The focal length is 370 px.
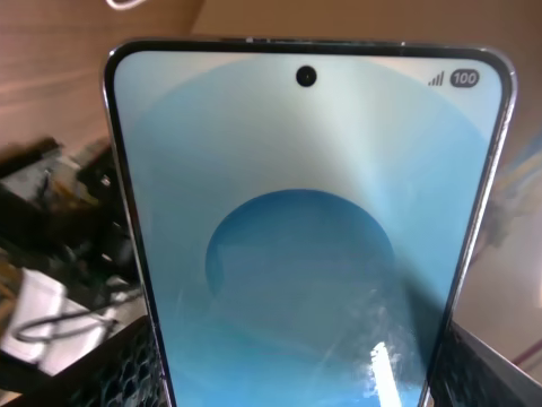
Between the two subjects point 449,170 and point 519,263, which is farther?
point 519,263

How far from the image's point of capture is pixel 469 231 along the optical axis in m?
0.073

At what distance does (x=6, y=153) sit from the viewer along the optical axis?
493 mm

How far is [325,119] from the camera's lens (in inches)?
2.62

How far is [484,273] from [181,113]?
8.430 ft

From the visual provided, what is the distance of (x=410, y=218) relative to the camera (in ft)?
0.239

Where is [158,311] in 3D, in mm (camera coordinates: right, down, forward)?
(-26, 25, 87)

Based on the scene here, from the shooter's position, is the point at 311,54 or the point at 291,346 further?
the point at 291,346

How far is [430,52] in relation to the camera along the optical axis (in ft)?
0.198

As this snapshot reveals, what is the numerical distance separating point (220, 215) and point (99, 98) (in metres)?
0.649

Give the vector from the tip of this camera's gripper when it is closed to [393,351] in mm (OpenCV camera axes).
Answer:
(24, 2, -8)

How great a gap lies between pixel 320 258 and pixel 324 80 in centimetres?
3.7

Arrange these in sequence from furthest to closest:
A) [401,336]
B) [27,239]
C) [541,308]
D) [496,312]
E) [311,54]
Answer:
[496,312]
[541,308]
[27,239]
[401,336]
[311,54]

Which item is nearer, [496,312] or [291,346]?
[291,346]

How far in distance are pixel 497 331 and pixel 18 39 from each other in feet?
8.305

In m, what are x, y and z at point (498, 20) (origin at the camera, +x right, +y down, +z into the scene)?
(0.470, -0.377, 0.717)

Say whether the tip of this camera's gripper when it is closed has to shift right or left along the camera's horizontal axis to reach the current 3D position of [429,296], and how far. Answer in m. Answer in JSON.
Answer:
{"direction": "right", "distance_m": 0.029}

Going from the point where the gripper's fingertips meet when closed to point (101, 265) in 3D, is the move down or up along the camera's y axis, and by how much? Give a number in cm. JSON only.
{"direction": "down", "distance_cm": 3.7}

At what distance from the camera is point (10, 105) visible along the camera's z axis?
447 mm

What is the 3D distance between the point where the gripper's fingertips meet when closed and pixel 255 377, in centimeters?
1.5

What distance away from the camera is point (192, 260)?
0.265 feet

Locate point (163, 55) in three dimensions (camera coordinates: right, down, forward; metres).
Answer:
(-0.018, -0.025, 0.065)

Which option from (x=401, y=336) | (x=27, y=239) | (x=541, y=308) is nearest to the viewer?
(x=401, y=336)

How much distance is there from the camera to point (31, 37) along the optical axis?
41.2 centimetres

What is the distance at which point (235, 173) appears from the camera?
0.072 meters

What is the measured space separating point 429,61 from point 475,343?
0.188ft

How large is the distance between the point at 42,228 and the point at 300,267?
45.9cm
